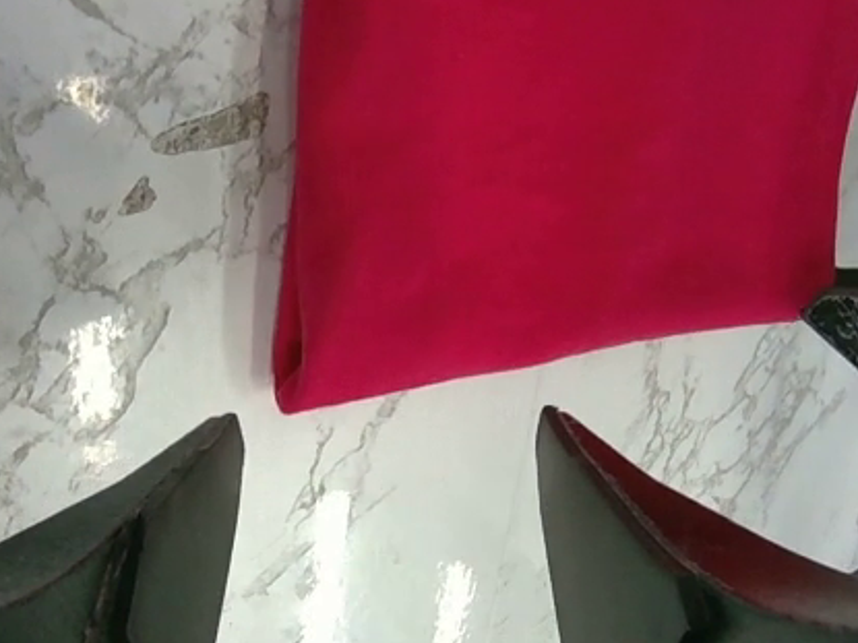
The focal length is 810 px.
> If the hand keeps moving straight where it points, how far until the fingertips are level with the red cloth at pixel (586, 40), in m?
0.104 metres
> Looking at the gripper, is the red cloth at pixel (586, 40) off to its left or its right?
right
